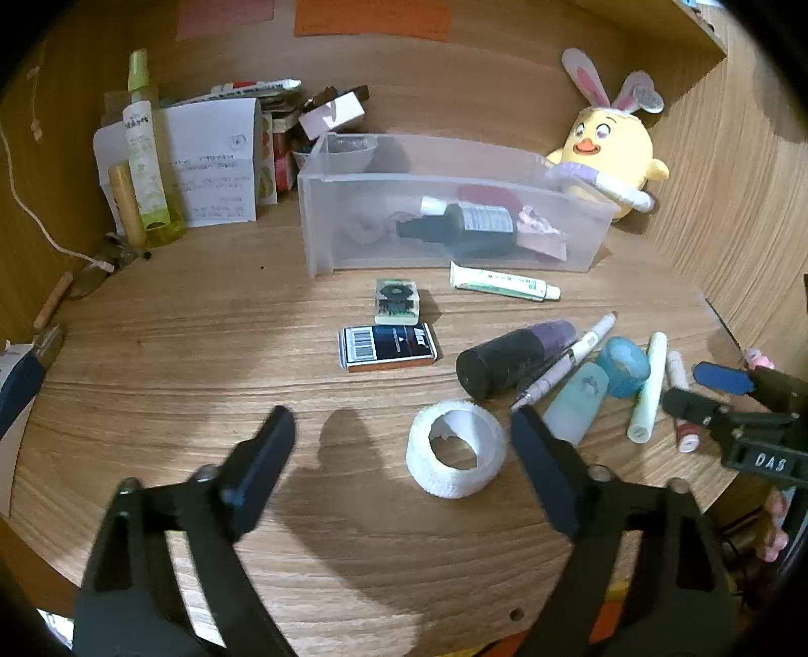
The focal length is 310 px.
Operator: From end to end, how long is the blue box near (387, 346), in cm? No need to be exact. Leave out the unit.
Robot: 5
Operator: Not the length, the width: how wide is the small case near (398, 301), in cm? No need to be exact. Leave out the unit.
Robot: 3
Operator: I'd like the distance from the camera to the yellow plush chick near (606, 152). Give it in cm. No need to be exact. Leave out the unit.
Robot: 30
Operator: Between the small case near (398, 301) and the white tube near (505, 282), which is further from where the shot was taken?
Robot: white tube
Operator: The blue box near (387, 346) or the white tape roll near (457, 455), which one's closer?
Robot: white tape roll
